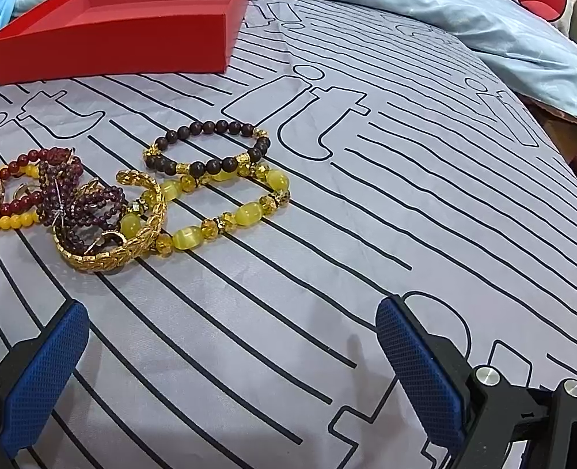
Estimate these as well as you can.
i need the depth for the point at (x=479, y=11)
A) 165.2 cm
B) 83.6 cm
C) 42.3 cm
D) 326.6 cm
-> C)
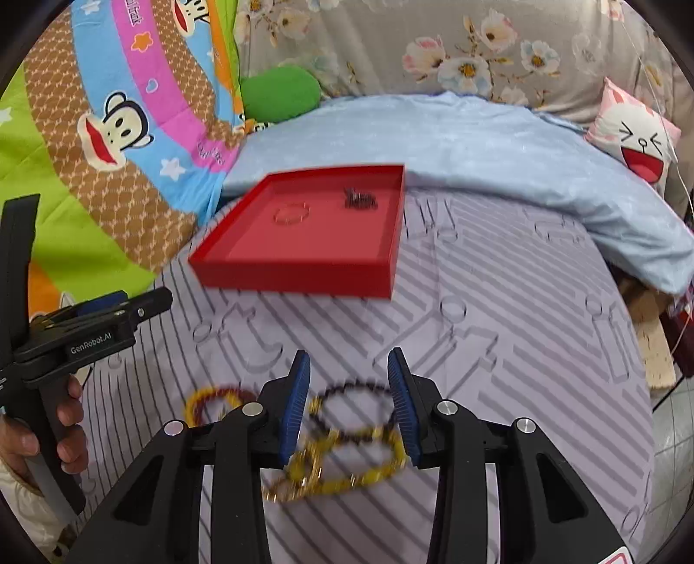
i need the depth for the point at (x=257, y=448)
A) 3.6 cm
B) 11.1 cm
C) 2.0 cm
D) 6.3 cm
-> D)
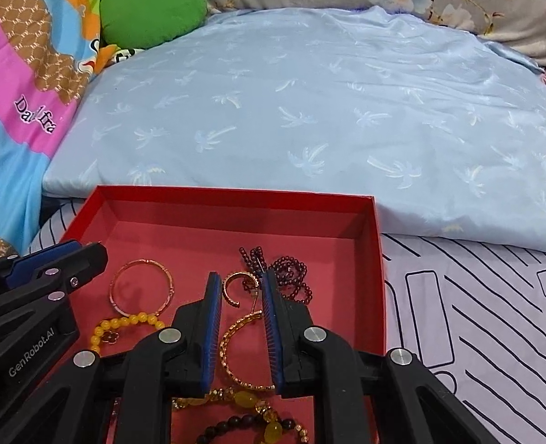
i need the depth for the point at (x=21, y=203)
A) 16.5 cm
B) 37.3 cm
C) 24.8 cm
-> C)
